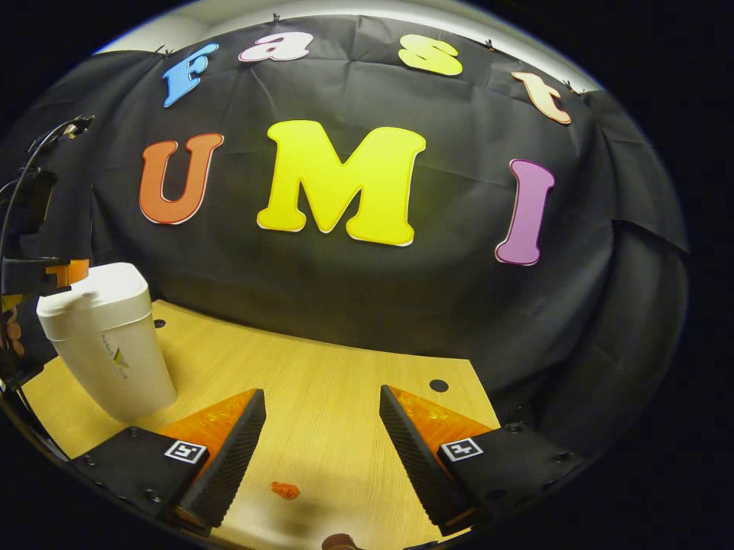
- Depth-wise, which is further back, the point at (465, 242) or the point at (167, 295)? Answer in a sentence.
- Given the point at (465, 242) and the point at (167, 295), the farther one from the lens is the point at (167, 295).
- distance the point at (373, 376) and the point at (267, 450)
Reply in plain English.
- Straight-line distance, the point at (373, 376) to the point at (267, 450): 13.1 inches.
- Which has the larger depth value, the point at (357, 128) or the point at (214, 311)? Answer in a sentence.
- Of the two, the point at (357, 128) and the point at (214, 311), the farther is the point at (214, 311).
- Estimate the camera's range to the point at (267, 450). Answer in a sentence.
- From where the picture was taken, the point at (267, 450) is about 11.7 inches away.
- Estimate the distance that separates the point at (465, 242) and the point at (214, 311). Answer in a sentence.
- In the real scene, the point at (465, 242) and the point at (214, 311) are separated by 29.1 inches, point to point.
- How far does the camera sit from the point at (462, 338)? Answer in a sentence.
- Seen from the camera, the point at (462, 338) lies at a depth of 25.4 inches.
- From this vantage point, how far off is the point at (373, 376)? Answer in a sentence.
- Seen from the camera, the point at (373, 376) lies at a depth of 22.5 inches.
